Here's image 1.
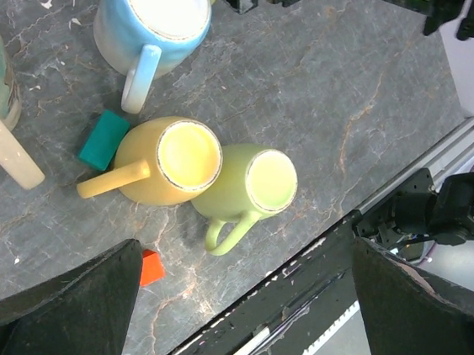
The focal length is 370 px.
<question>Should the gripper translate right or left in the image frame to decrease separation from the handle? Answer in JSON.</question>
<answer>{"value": "left"}</answer>
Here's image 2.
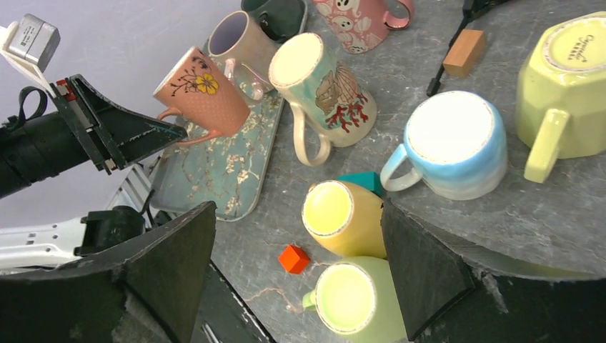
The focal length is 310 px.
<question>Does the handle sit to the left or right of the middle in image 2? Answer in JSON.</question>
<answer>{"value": "right"}</answer>
